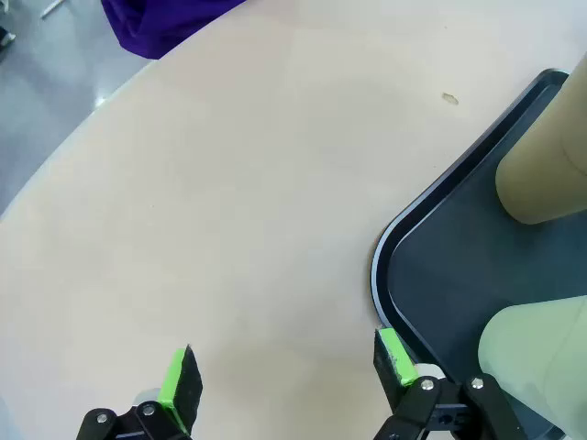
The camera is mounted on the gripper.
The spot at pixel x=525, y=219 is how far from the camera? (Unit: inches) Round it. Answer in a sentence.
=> The distance between the lens and the spot at pixel x=525, y=219 is 9 inches.
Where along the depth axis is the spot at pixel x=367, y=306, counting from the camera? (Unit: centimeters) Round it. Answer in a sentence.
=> The camera is separated from the spot at pixel x=367, y=306 by 23 centimeters.
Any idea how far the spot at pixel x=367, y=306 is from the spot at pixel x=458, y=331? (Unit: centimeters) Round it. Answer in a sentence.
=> The spot at pixel x=458, y=331 lies at a distance from the spot at pixel x=367, y=306 of about 7 centimeters.
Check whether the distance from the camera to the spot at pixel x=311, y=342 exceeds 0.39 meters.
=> No.
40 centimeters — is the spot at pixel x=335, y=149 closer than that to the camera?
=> Yes.
